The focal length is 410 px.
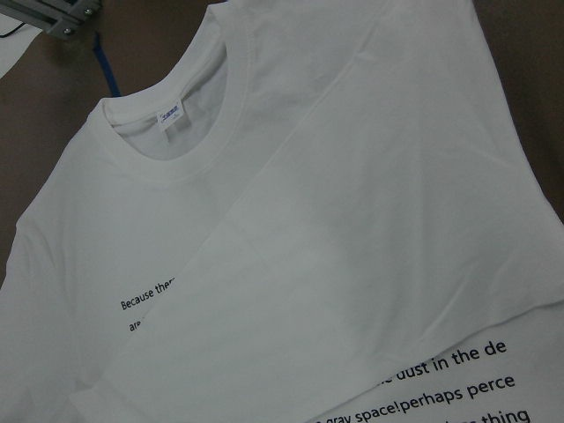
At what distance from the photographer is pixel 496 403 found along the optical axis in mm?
276

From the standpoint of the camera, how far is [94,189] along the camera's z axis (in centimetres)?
42.7

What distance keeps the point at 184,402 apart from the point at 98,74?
0.338m

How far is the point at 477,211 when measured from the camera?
10.86 inches

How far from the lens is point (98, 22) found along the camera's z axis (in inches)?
16.41

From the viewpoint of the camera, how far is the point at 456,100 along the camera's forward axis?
279 mm

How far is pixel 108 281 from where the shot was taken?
423mm

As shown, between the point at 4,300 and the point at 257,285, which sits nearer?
the point at 257,285

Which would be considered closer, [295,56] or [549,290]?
[549,290]

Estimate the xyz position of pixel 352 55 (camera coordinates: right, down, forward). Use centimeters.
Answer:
(5.3, -11.8, 31.0)

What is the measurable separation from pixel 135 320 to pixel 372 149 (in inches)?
11.25

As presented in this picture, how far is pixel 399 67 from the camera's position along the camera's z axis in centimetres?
29.5

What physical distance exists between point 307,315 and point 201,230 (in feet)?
0.405

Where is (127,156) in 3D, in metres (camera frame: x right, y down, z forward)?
(-0.155, -0.054, 0.406)

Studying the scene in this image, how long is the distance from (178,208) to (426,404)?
263mm

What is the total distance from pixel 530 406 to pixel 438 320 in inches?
3.05

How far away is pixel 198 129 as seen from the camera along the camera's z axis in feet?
1.223

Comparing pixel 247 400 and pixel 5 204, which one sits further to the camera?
pixel 5 204

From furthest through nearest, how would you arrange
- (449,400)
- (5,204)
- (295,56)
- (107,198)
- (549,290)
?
1. (5,204)
2. (107,198)
3. (295,56)
4. (449,400)
5. (549,290)

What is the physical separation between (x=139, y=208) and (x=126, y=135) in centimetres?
7.5

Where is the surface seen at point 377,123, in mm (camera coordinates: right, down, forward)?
(70, -64, 303)

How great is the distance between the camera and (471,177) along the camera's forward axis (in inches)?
10.89

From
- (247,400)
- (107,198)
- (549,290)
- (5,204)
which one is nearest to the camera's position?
(549,290)
